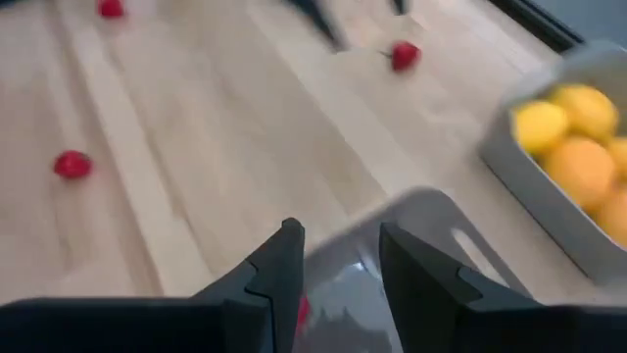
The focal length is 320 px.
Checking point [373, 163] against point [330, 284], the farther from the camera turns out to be point [373, 163].
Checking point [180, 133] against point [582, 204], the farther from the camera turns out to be point [180, 133].
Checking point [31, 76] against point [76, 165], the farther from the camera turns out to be point [31, 76].
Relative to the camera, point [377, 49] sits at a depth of 16.3 inches.
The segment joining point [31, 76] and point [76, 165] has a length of 7.5 inches.
